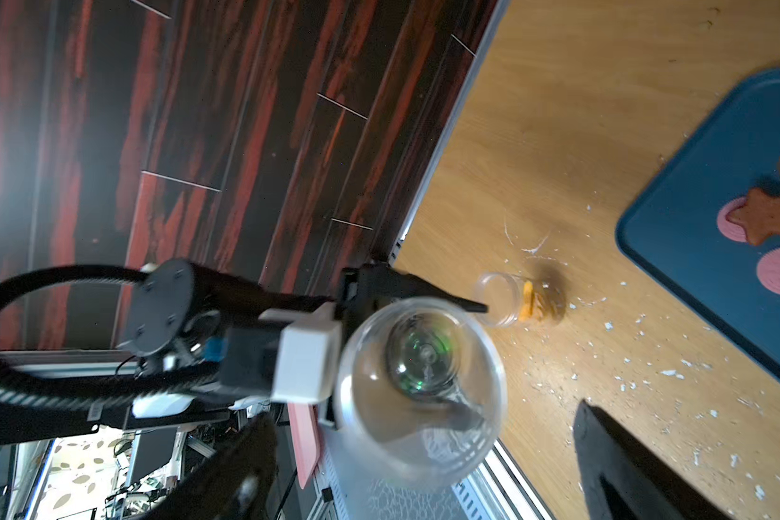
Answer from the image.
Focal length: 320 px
Prompt: If you covered the half of the photo that does show the brown cookie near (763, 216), which half would stay visible, left or right?
Response: Left

Prompt: The brown cookie lands on which side, left or right, if the image is flipped side-to-side?
Response: Left

Prompt: Imagine arms parked at each side of the frame. Which arm, right or left, would need to stretch less to reach the blue tray near (757, 322)?
Response: Right

